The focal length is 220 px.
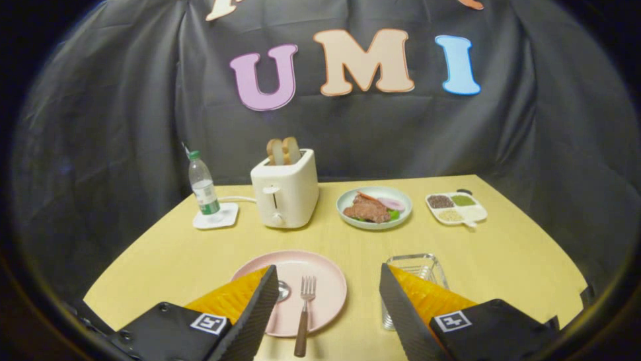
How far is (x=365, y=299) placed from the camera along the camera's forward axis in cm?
29.6

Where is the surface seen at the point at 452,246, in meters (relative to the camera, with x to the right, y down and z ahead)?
(0.278, 0.159, 0.375)

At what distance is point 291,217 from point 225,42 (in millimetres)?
883

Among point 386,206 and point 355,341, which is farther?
point 386,206

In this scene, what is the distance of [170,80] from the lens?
72.1 cm

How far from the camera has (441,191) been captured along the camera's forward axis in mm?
606

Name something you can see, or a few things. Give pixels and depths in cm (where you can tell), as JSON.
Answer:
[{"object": "clear plastic bottle", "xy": [203, 184]}, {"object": "metal spoon", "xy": [284, 291], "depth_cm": 31.5}, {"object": "pale wooden bench", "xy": [501, 268], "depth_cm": 27.5}, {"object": "brown wooden handle", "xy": [304, 314], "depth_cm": 26.2}, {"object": "small divided white tray", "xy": [455, 207], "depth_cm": 48.2}, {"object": "round pink plate", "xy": [323, 274], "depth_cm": 35.2}]

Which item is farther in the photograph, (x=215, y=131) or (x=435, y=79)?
(x=215, y=131)

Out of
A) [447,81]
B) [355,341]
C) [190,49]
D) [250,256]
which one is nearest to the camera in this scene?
[355,341]

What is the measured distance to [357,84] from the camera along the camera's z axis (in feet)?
2.306

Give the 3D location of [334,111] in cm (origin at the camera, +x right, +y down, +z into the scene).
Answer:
(4.7, -29.1, 75.8)

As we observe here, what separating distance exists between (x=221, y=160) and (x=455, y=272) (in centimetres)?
94.2

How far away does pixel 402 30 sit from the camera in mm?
578

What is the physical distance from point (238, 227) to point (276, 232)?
0.113 meters

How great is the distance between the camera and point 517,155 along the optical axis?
2.050ft

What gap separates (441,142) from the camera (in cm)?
72.1

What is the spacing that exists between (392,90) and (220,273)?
2.678 ft

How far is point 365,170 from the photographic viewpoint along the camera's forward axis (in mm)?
826
